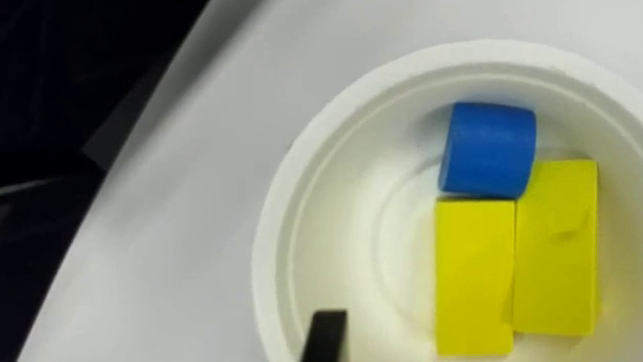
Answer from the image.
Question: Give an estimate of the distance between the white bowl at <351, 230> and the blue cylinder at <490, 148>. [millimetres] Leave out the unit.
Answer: 64

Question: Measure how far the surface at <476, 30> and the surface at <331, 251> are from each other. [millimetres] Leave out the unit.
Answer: 101

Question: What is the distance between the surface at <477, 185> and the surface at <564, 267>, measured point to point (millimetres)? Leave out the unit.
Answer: 45

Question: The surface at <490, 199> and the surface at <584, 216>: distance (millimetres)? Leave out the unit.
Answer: 36

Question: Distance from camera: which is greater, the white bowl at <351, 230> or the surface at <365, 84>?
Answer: white bowl at <351, 230>

